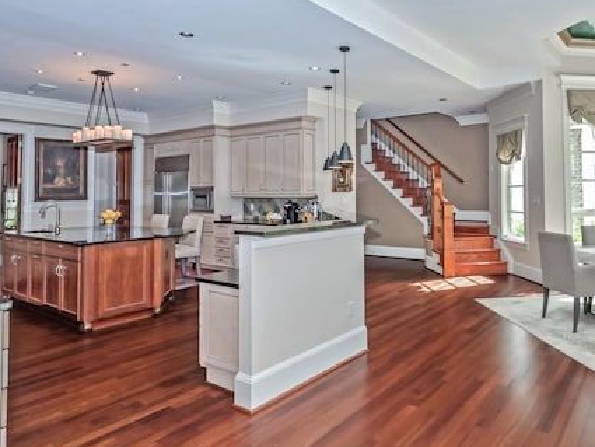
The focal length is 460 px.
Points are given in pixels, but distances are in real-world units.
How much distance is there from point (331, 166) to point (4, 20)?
3.64 meters

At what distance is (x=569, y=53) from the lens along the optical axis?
6167 millimetres

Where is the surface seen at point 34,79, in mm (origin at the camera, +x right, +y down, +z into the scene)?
(-3576, -1977, 6519)

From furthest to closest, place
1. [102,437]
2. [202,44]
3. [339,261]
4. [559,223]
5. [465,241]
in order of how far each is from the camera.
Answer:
1. [465,241]
2. [559,223]
3. [202,44]
4. [339,261]
5. [102,437]

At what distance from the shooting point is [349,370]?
3.49 m

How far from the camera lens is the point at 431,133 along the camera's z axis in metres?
9.56

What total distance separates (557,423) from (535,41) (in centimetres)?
443

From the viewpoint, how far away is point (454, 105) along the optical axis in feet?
26.1

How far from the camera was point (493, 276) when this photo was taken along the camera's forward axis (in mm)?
7081

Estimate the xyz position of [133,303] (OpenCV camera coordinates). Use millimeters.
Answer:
(-1650, 805, 4876)

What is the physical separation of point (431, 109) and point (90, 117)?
6.13 meters

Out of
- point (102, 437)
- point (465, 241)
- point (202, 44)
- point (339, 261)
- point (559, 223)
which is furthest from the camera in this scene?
point (465, 241)

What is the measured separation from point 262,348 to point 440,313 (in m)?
2.74

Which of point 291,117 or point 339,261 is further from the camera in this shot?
point 291,117

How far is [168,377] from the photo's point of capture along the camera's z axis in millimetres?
3421

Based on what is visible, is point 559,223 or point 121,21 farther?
point 559,223

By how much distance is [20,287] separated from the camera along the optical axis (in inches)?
214

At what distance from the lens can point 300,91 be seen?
704 centimetres

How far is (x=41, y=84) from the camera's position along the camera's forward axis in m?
6.82

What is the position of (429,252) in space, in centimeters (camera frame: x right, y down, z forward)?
(236, 52, 818)

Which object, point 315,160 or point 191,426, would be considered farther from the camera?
point 315,160

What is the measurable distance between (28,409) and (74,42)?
11.9 feet

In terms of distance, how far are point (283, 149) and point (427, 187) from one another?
324 centimetres
